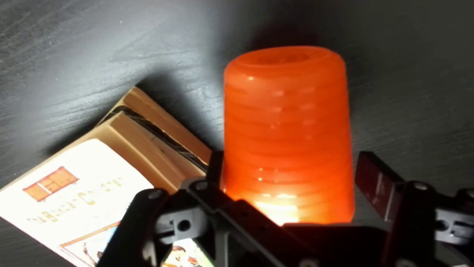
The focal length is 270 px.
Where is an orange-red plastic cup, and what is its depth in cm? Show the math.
Location: (289, 168)
Opposite edges: (224, 136), (350, 134)
Size in pixels = √((350 - 224)² + (136 - 134)²) = 126 px
Actual size ≈ 6.4 cm
Distance = focal length · actual size / size in pixels = 270 · 6.4 / 126 = 13.7 cm
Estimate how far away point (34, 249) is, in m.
0.28
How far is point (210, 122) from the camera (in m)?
0.19
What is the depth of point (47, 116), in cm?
19.1
